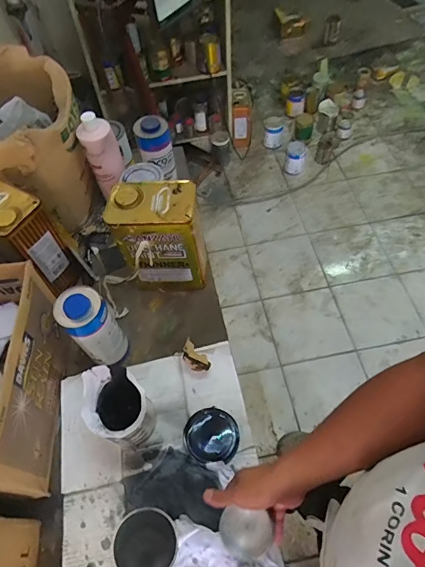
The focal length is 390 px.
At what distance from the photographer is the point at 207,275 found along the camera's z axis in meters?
0.906

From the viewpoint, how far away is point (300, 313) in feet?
5.285

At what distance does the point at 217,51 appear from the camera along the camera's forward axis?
162.5 cm

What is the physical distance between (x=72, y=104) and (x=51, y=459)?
2.483ft

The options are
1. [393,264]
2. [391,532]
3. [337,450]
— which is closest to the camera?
[391,532]

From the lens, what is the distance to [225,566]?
1.944 feet

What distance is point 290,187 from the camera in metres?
2.033

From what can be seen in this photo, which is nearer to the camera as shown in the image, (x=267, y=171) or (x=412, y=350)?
(x=412, y=350)

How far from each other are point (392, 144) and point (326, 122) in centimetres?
39.4

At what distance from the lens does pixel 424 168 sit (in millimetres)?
2049

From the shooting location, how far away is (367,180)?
2.013 meters

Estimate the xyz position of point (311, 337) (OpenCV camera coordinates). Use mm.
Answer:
(391, 215, 1537)

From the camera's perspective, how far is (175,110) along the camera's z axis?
197.8 cm

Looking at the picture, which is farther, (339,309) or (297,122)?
(297,122)

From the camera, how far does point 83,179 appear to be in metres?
0.975

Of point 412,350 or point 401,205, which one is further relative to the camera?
point 401,205

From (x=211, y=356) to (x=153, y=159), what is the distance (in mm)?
492

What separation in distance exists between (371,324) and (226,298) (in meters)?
0.600

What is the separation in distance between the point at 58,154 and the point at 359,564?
34.87 inches

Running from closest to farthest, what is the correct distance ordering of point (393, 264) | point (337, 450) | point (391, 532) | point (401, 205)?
point (391, 532), point (337, 450), point (393, 264), point (401, 205)

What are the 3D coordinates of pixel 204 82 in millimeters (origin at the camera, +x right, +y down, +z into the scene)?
(-40, -961, 1857)

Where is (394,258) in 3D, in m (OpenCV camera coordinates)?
(0.805, -0.113, 1.724)

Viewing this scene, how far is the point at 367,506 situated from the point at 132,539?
33.9 centimetres
